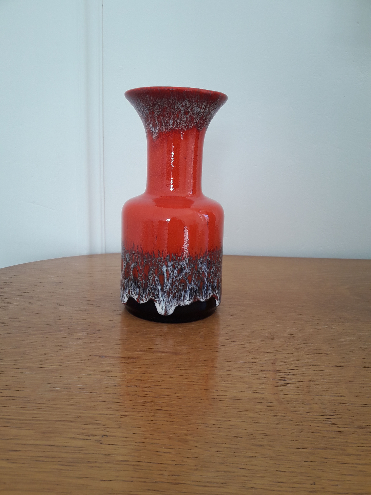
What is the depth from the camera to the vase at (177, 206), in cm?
42.4
